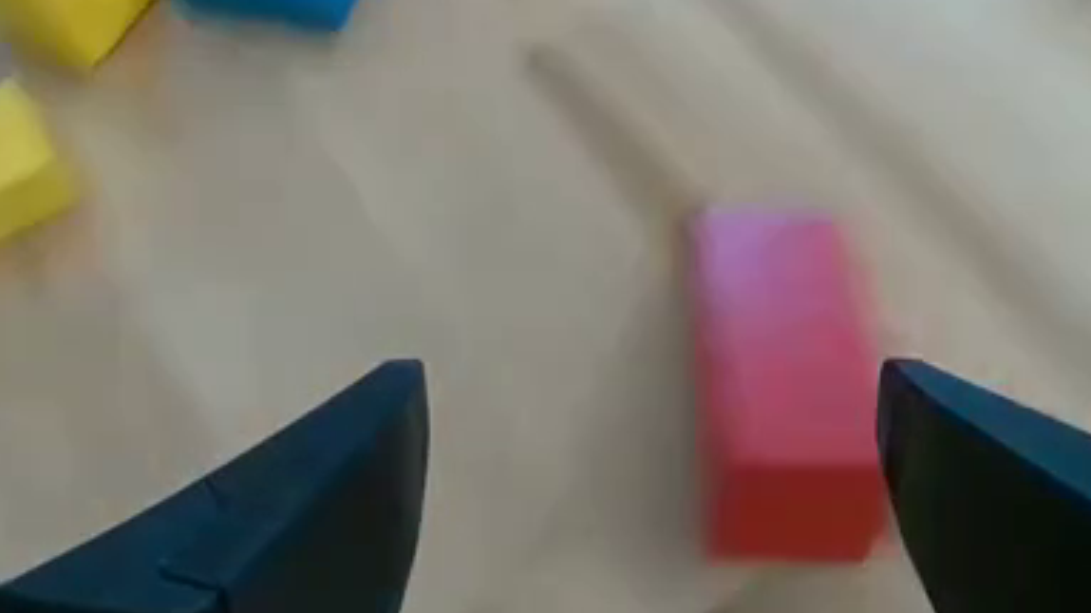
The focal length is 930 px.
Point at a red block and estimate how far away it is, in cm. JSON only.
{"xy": [784, 386], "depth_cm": 14.7}
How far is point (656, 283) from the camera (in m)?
0.18
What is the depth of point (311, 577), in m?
0.07
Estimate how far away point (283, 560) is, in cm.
6.7
